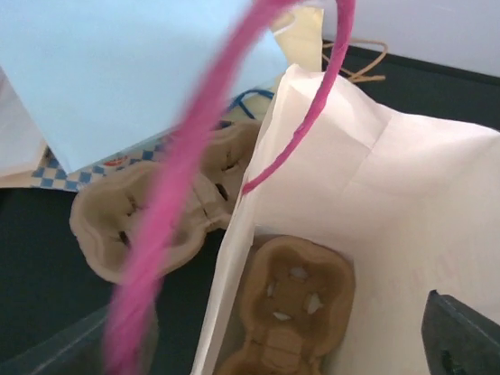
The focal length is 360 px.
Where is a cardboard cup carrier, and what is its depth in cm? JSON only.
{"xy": [287, 310], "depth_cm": 37.3}
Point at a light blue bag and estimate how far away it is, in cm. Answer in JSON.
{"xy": [115, 52], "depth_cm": 36.5}
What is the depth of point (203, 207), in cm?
33.7
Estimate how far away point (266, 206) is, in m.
0.298
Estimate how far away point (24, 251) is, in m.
0.355
